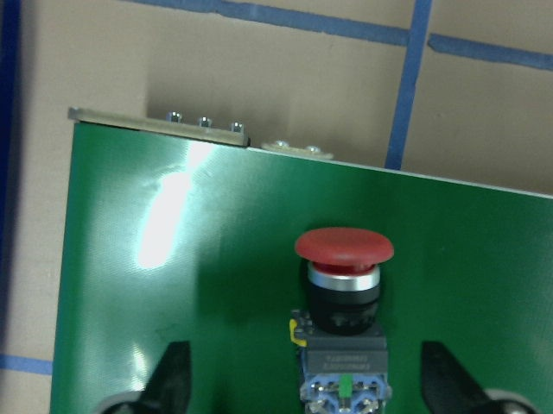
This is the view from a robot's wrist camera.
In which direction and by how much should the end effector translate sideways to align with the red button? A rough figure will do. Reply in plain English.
Just about 2 cm to the right.
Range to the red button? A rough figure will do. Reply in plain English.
17 cm, roughly.
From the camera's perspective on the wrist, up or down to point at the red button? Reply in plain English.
Up in the wrist-cam view.
